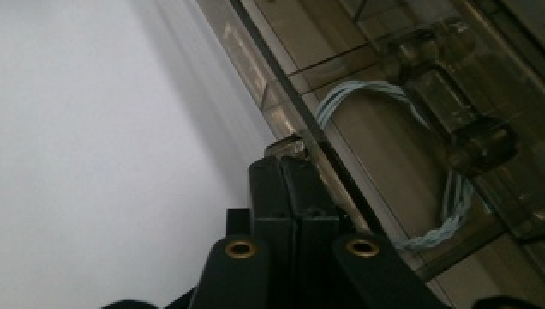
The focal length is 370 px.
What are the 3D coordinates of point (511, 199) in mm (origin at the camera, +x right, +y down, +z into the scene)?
(54, 10, 87)

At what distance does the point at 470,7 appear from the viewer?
0.250ft

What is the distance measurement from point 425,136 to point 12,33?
0.159 metres

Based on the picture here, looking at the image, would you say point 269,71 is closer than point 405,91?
No

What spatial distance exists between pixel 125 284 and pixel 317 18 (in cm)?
12.0

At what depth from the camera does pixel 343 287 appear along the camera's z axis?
6.4 cm

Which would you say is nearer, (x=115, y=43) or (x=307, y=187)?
(x=307, y=187)

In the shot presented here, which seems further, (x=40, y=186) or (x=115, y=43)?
(x=115, y=43)

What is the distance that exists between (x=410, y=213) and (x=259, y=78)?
0.236 ft

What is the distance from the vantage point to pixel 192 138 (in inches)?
5.12

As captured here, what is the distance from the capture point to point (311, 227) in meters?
0.073

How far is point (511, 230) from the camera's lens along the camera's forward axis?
0.091 m

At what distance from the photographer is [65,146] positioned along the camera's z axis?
122 millimetres

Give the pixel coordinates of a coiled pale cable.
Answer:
(400, 153)

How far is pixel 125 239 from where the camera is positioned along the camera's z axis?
114mm

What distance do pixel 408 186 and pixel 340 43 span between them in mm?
60

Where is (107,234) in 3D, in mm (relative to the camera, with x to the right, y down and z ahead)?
(-52, 25, 114)

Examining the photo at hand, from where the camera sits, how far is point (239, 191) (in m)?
0.125
